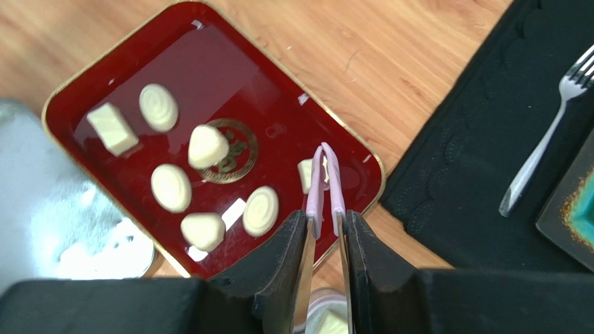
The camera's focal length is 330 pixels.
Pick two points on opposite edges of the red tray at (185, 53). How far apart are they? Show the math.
Actual size ≈ 16.7 cm
Opposite edges: (136, 222), (290, 75)
Size in the image = √((290 - 136)² + (222 - 75)²) = 213 px
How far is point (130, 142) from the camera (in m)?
0.263
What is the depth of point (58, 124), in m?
0.256
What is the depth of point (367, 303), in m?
0.072
